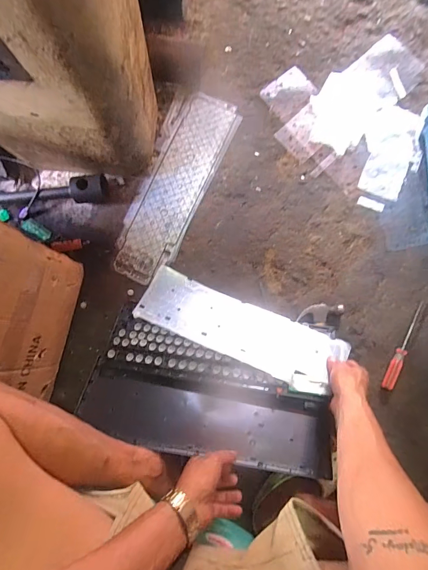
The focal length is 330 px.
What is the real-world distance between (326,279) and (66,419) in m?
0.560

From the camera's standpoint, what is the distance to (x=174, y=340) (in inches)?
26.34

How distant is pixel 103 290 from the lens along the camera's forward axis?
0.747 meters

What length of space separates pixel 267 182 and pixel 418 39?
488mm

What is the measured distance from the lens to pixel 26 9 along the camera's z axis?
32.9cm

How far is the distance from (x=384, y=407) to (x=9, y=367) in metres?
0.696

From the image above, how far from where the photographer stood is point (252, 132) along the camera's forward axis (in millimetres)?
765

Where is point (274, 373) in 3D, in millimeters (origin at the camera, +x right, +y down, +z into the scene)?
(113, 164, 619)

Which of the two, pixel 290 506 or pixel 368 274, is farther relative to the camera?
pixel 368 274

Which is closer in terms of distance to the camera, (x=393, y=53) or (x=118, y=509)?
(x=118, y=509)

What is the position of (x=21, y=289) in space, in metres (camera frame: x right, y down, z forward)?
(-0.285, 0.006, 0.495)

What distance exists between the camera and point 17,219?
0.753 metres

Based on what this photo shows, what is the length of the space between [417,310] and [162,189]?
60.3 cm

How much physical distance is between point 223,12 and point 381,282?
73.2cm

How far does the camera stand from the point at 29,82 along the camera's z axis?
0.446 metres

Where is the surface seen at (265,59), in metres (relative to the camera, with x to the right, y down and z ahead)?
(0.119, -0.525, 0.776)

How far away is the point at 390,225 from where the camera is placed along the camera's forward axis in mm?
725

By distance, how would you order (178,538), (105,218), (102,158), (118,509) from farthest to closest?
1. (105,218)
2. (102,158)
3. (118,509)
4. (178,538)

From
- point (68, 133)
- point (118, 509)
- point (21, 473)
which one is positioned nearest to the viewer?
point (21, 473)

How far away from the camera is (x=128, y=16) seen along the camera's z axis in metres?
0.472

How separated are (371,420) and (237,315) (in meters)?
0.315

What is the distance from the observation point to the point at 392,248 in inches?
28.33

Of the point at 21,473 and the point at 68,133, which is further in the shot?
the point at 68,133
